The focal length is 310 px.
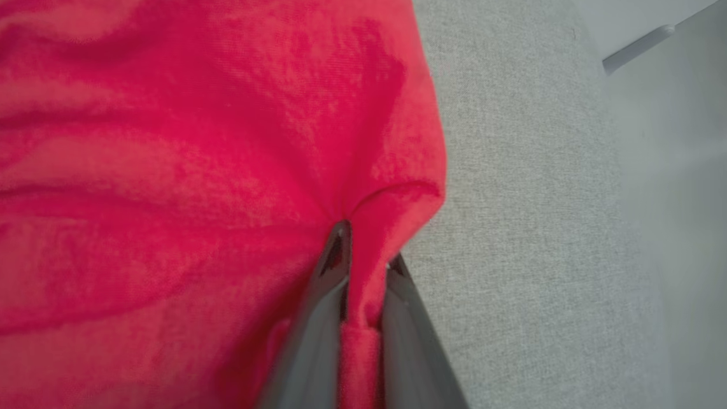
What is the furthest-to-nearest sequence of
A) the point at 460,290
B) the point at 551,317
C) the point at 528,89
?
the point at 528,89
the point at 551,317
the point at 460,290

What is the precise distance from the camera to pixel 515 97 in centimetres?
20.0

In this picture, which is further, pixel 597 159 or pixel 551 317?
pixel 597 159

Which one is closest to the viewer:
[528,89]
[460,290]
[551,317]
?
[460,290]

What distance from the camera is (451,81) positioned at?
180mm

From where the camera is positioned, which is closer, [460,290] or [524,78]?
[460,290]

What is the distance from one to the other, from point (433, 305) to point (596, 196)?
5.79 inches

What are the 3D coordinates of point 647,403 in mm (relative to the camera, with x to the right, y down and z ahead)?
(183, 128, 201)

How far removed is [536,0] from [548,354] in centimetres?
25.2

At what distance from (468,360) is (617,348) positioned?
0.386 feet

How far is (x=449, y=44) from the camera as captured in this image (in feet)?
0.613

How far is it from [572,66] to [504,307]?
191 mm

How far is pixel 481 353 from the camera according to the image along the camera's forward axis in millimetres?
153

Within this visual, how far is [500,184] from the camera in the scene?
0.583 ft

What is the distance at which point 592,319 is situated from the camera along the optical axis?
18.9cm

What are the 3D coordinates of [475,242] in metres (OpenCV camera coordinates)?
(0.056, 0.019, 0.162)

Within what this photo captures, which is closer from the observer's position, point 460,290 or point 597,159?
point 460,290

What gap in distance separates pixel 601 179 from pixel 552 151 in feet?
0.159

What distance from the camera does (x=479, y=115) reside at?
18.3cm

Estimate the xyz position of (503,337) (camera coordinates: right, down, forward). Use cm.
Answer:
(7.0, 6.7, 16.0)

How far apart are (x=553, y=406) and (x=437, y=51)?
0.669ft

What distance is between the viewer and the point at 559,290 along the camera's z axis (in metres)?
0.181

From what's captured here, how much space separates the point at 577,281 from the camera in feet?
0.619
